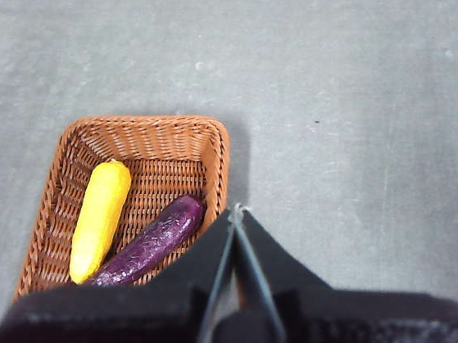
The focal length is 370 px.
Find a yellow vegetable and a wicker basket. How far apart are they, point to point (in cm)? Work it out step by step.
Yellow vegetable: at (110, 182), depth ≈ 40.0 cm
Wicker basket: at (175, 156), depth ≈ 45.2 cm
Offset across the image ≈ 6.7 cm
Depth offset = 45.2 − 40.0 = 5.2 cm
Total distance = √(offset across the image² + depth offset²) = √(6.7² + 5.2²) = 8.5 cm
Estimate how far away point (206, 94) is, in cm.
51.1
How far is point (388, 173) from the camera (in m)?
0.45
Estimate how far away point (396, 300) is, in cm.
5.6
